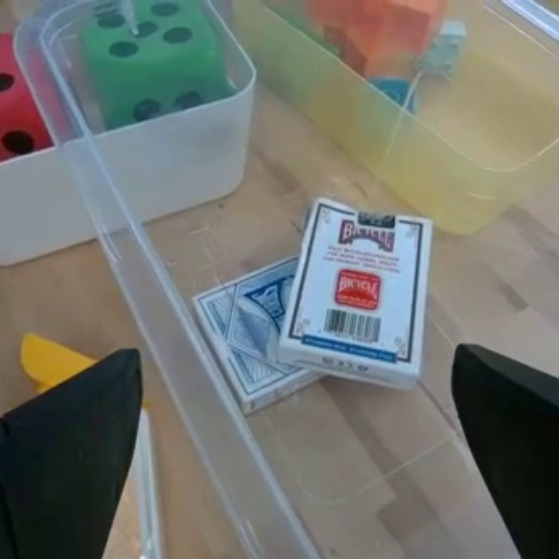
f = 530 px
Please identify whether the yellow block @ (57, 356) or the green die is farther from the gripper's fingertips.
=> the green die
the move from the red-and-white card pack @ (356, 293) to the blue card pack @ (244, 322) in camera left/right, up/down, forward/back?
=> left by 5.6 cm, down by 1.5 cm and forward by 1.6 cm
